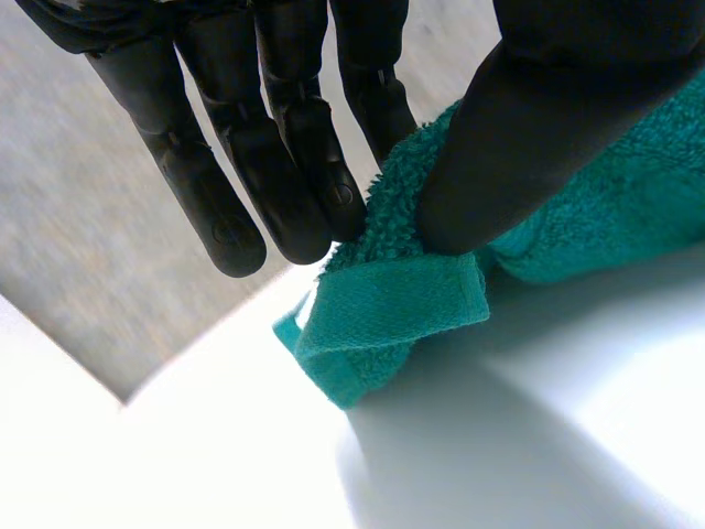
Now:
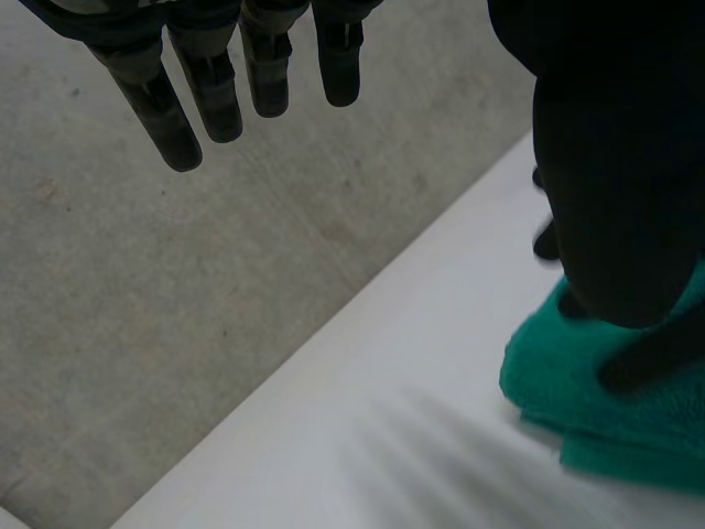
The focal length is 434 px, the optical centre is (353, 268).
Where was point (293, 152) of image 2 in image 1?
out of view
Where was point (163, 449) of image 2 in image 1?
[208, 304]
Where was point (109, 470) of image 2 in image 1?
[153, 318]
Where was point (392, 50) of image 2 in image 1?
out of view
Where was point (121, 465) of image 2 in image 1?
[165, 315]
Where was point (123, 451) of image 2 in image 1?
[168, 301]
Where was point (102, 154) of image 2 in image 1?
out of view
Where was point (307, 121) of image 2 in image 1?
out of view
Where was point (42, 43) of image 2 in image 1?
out of view
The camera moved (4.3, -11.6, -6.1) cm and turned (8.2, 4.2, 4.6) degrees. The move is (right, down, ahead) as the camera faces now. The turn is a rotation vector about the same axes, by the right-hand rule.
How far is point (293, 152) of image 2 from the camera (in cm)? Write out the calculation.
In image 1: out of view, so can't triangulate
Depth by eye ≈ 69.5 cm
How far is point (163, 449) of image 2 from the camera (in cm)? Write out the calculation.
In image 1: (208, 304)
Lens distortion: small
Without the rotation = (208, 304) rotated by (-8.2, -4.2, -4.6) degrees = (174, 383)
Shift in y = 383 - 449 = -66 px
Pixels from centre = 383 - 268 = 115 px
Depth = (focal length × move down - pixels from centre × move ahead) / shift = (434 × (-11.6) - 115 × (-6.1)) / (-66) = (-5034.4 - (-701.5)) / (-66) = -4332.9 / (-66) = 65.6 cm
